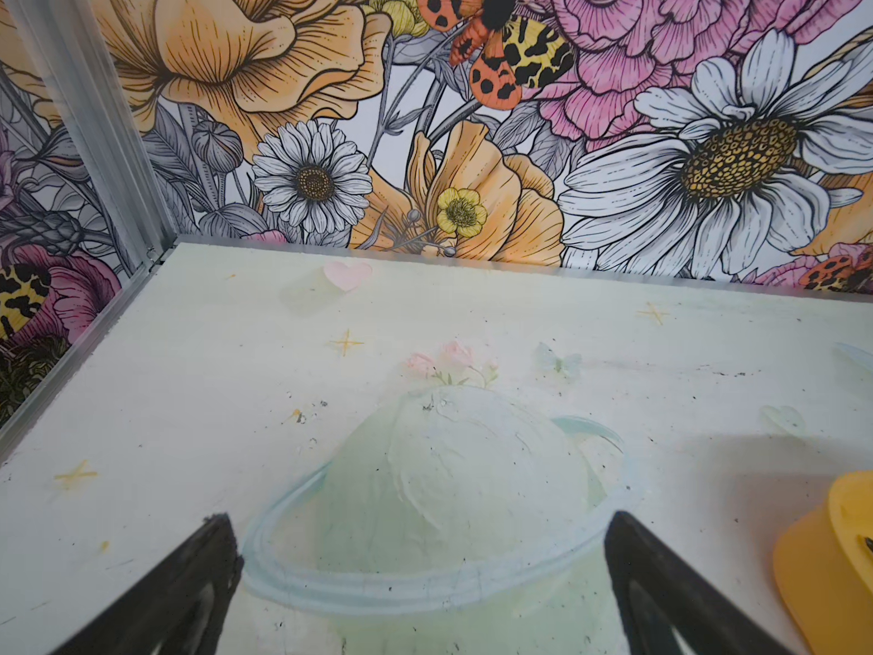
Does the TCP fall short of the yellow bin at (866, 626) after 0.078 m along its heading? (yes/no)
No

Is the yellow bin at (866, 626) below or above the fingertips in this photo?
Below

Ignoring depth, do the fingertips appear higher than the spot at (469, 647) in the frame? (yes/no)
Yes

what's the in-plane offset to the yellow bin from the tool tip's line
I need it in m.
Right: 0.206 m; down: 0.110 m

